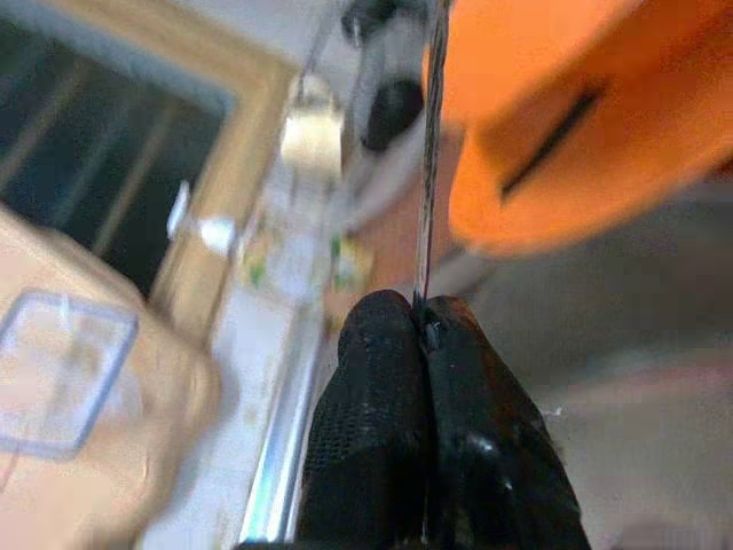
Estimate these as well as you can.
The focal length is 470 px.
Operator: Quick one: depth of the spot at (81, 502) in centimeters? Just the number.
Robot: 37.2
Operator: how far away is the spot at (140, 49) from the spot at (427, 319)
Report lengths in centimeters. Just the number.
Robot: 73.4
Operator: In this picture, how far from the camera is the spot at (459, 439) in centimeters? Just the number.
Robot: 5.9
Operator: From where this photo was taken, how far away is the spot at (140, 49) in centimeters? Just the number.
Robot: 64.4
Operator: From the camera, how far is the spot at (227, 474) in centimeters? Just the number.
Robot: 43.3
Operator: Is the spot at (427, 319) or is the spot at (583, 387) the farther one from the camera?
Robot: spot at (583, 387)
